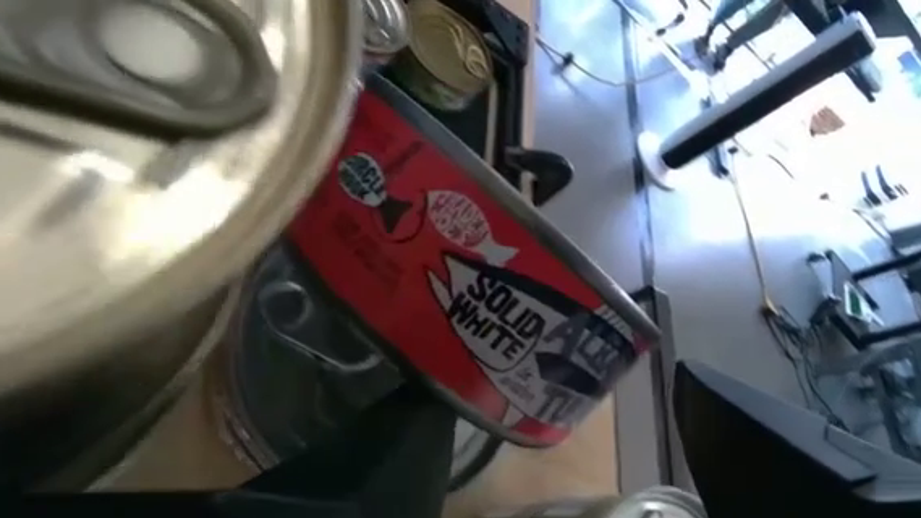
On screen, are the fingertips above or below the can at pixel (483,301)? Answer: Below
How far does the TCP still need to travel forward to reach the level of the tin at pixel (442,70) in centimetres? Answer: 35.9cm
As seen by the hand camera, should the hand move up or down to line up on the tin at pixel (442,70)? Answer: Up
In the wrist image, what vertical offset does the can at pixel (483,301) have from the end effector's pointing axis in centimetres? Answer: Up: 2.1cm
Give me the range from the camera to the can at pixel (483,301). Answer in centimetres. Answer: 9.4cm
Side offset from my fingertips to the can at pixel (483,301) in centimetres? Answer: Left: 1.8cm
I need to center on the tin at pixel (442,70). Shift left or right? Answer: Left
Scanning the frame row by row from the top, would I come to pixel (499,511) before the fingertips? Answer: No
